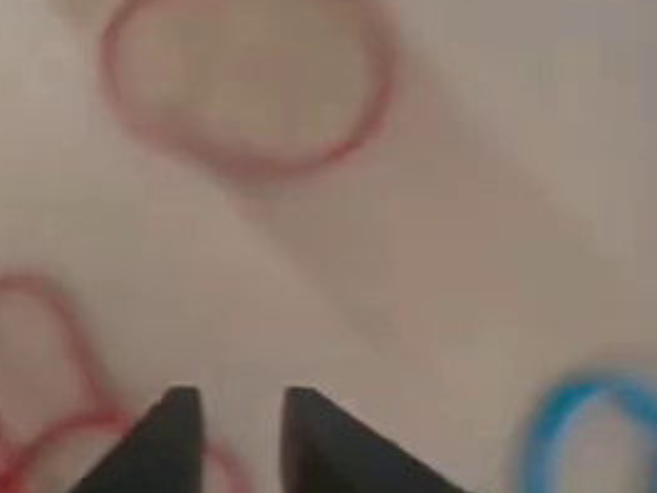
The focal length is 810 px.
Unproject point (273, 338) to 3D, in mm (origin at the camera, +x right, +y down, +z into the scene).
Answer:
(-11, 18, 163)

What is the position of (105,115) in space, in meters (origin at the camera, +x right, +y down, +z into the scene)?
(-0.043, -0.026, 0.152)

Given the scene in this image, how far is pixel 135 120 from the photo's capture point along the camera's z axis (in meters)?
0.15

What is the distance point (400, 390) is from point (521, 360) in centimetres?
2.6

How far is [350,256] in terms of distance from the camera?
0.17 metres

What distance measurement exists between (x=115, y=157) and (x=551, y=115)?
8.7cm

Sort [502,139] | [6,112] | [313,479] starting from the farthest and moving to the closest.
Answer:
[502,139]
[6,112]
[313,479]

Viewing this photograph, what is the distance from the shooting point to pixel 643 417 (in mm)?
184

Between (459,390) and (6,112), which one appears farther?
(459,390)

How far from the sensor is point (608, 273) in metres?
0.18

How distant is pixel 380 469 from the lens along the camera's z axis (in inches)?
3.10

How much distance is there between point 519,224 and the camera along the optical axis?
6.86 inches

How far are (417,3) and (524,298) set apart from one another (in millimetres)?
63

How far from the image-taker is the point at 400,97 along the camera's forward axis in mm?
166

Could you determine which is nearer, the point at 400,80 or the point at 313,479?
the point at 313,479

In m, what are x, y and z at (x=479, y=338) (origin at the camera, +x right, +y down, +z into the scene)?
(0.030, 0.019, 0.174)

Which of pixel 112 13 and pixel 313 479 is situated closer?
pixel 313 479

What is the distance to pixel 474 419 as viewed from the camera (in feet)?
0.57

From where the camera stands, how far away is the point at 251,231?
0.527 feet

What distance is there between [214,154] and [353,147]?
0.03 m

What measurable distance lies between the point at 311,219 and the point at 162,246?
3.0 centimetres

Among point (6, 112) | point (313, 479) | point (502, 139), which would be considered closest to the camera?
point (313, 479)

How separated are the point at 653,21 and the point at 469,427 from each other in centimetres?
8.9
